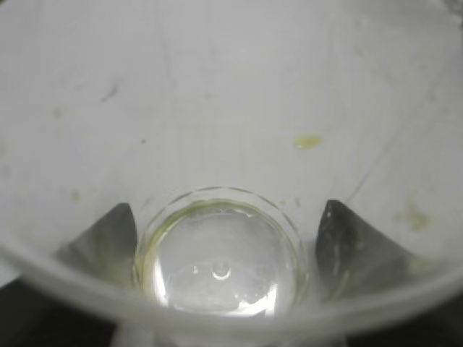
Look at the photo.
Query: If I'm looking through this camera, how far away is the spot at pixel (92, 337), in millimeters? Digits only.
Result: 85
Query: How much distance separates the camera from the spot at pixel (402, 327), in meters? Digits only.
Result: 0.075
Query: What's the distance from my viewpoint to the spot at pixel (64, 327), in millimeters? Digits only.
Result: 70
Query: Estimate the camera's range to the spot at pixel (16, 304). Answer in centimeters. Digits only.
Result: 6.6
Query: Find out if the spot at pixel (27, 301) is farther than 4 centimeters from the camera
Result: yep
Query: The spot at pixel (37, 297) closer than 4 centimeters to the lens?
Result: nope
